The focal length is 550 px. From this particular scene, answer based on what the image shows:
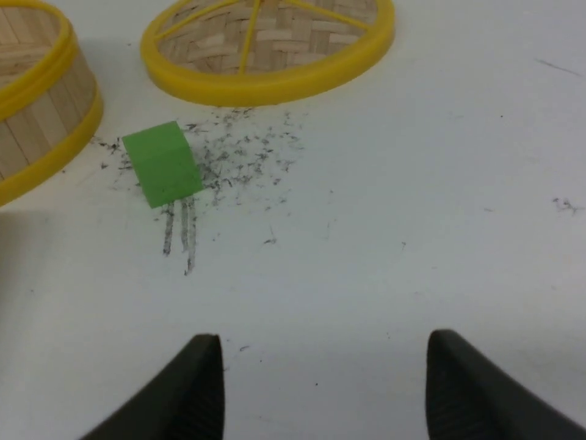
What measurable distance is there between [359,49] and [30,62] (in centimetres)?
27.3

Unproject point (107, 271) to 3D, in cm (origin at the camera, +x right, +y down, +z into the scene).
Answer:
(-10.3, 2.8, 30.9)

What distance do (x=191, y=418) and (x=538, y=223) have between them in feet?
0.824

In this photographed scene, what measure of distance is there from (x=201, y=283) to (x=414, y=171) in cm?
14.5

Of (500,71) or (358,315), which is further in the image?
(500,71)

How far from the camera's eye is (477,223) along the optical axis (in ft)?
0.980

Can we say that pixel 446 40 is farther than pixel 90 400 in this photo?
Yes

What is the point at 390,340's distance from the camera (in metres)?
0.251

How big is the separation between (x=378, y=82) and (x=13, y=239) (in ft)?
0.899

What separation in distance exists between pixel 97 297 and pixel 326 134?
0.182 m

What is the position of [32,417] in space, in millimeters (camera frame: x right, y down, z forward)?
(-115, 87, 246)

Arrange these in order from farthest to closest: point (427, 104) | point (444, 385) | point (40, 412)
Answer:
point (427, 104)
point (40, 412)
point (444, 385)

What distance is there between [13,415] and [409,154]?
10.16 inches

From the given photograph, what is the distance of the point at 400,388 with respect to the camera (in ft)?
0.763

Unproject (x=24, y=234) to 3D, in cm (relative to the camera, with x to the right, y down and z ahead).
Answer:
(-16.4, 0.9, 34.2)

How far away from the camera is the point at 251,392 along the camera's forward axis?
0.240 m

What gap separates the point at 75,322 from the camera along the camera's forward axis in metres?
0.284

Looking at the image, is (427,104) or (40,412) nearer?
(40,412)

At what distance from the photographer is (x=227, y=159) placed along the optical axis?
0.374 metres

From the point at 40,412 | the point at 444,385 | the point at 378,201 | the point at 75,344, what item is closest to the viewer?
the point at 444,385

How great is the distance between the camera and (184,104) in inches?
17.15

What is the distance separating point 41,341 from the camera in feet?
0.912

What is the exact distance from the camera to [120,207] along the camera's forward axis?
350 mm
